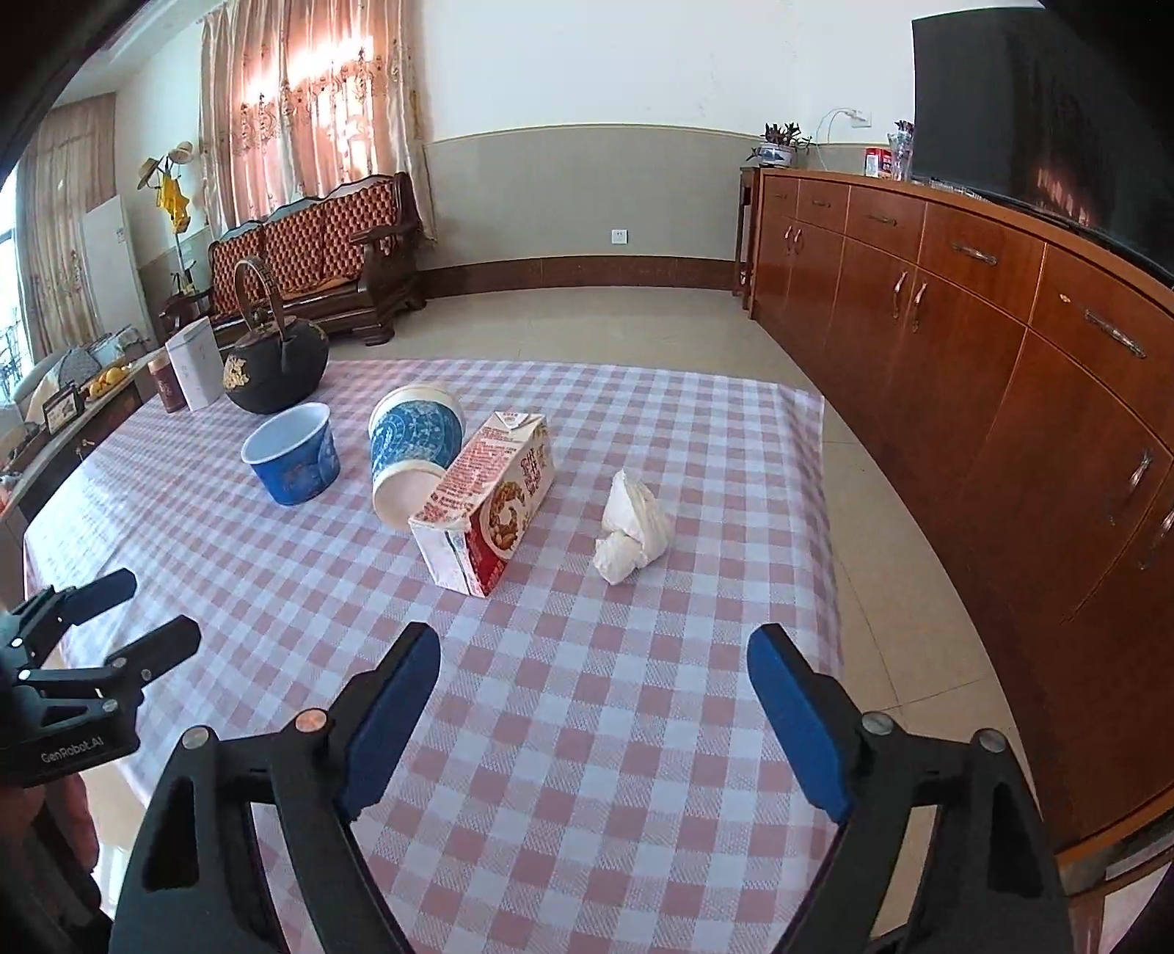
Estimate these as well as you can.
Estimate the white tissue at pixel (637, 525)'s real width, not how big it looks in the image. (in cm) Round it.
4 cm

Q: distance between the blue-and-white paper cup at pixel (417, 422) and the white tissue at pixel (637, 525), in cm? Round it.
15 cm

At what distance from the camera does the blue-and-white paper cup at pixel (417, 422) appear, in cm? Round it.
27 cm

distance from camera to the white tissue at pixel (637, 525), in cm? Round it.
23 cm

